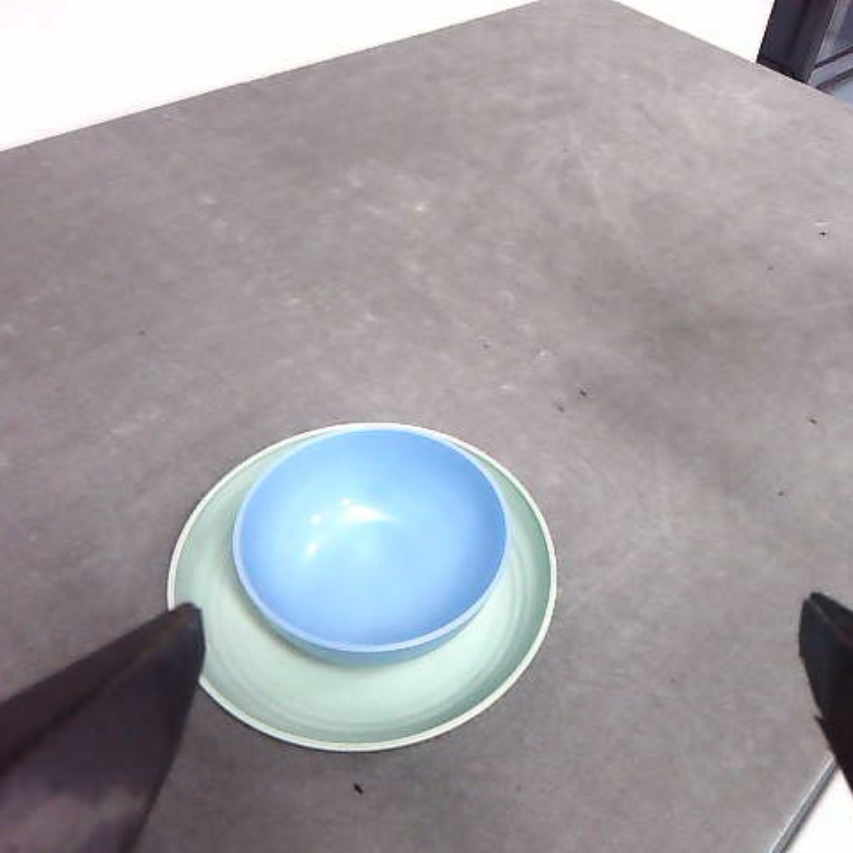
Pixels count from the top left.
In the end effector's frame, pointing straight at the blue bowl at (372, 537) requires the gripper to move down.
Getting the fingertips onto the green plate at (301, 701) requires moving 9.9 centimeters left, 18.8 centimeters down and 21.2 centimeters forward.
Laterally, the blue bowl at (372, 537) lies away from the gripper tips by 7.7 centimeters left.
